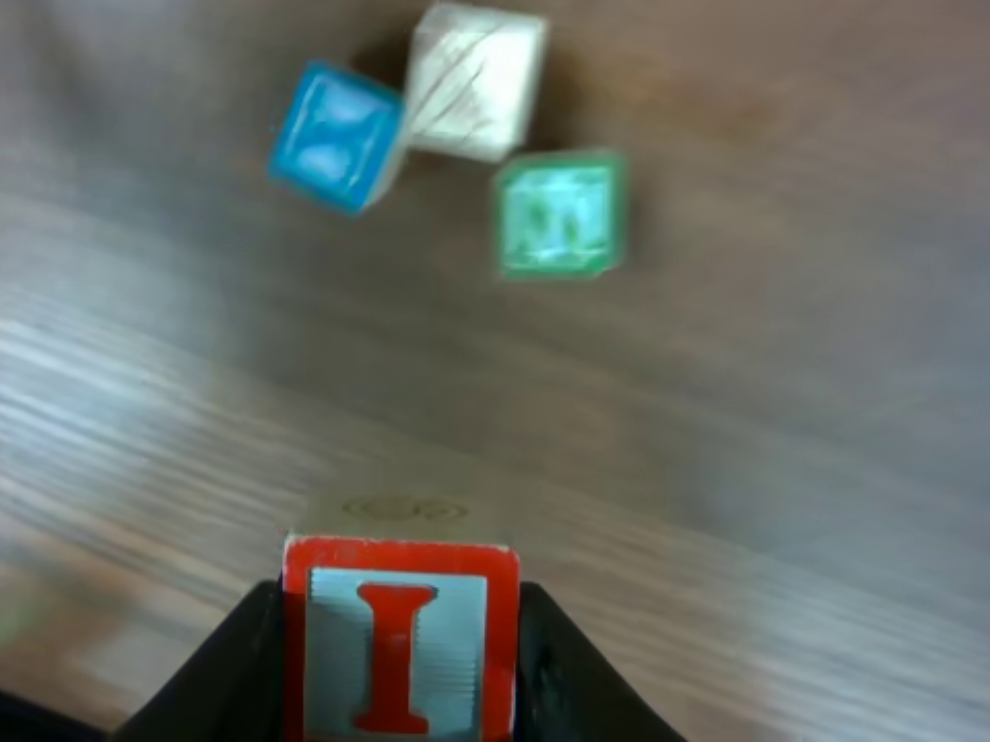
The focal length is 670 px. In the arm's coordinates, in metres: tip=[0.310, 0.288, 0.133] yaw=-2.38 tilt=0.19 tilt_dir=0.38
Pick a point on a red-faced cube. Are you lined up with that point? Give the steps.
Red-faced cube: at (399, 604)
Where the gripper would land: (398, 614)
Error right in the image ≈ 0.002 m
Error up in the image ≈ 0.009 m
Image right, in the arm's axes = (cos(yaw), sin(yaw)) = (cos(-2.38), sin(-2.38)) = (-0.724, -0.690)
Image up, in the arm's axes = (-sin(yaw), cos(yaw)) = (0.690, -0.724)
Move = error right * image right + error up * image up = 0.002 * (-0.724, -0.690) + 0.009 * (0.690, -0.724) = (0.005, -0.008) m
Goal = tip + move = (0.310, 0.288) + (0.005, -0.008) = (0.315, 0.280) m
Distance to move = sqrt(0.005^2 + (-0.008)^2) = 0.009 m
Lined up (within 0.02 m)? 0.009 < 0.02, so yes
